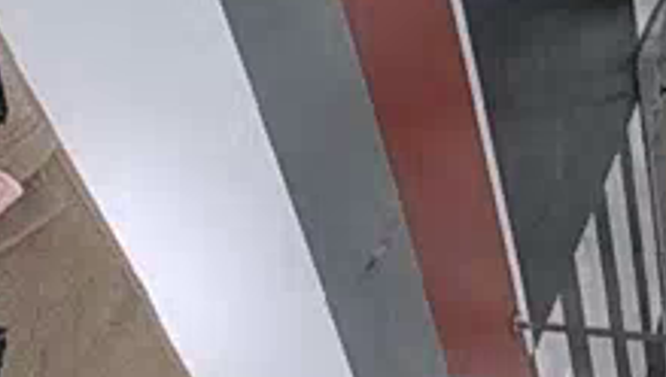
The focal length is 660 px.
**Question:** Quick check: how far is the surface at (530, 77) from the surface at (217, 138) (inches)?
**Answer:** 134.3

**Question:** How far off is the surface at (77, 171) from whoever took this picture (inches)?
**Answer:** 14.0

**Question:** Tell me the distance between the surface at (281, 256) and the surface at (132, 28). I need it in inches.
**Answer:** 8.2

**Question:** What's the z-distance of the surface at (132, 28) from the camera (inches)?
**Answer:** 15.5

